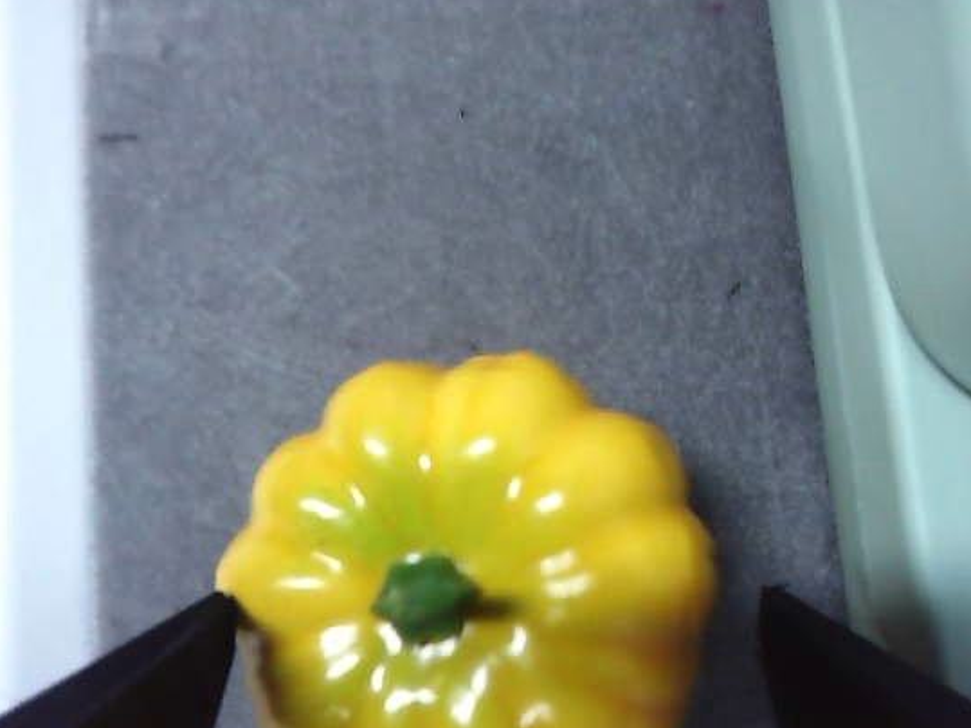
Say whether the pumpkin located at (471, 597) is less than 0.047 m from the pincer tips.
yes
